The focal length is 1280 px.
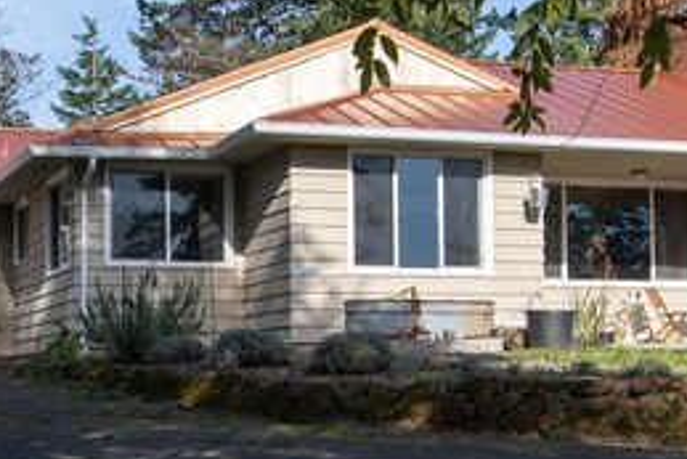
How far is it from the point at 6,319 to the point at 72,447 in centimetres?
1277

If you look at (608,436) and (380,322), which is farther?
(380,322)

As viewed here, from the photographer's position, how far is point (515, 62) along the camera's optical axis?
5917mm

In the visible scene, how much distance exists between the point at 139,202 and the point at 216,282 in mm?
1401

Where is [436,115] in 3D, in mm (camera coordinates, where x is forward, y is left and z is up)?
(15904, -1114, 1391)

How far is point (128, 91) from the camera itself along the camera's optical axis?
134 feet

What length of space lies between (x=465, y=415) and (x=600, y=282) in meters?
8.91

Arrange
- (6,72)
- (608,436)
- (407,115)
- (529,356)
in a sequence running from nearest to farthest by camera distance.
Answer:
(608,436) → (529,356) → (407,115) → (6,72)

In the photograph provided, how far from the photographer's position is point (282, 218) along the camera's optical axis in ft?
49.1

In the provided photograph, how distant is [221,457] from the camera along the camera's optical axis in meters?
7.00

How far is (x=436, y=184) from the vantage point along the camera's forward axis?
15600 mm

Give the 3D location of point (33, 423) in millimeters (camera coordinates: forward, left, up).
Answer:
(8561, 2120, -1326)

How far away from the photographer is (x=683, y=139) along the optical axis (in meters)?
16.7

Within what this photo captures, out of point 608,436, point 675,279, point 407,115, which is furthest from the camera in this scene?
point 675,279

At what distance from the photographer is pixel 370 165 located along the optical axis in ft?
50.2

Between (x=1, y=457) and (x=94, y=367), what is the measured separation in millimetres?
6180

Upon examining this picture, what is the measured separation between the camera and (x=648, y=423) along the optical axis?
8716mm

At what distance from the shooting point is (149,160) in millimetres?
15751

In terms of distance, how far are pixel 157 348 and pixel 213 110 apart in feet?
17.2

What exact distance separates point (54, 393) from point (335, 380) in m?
3.16

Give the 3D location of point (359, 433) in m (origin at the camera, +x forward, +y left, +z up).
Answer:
(8.55, -0.10, -1.36)

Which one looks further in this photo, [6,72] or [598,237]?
[6,72]

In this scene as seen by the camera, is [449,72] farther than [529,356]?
Yes
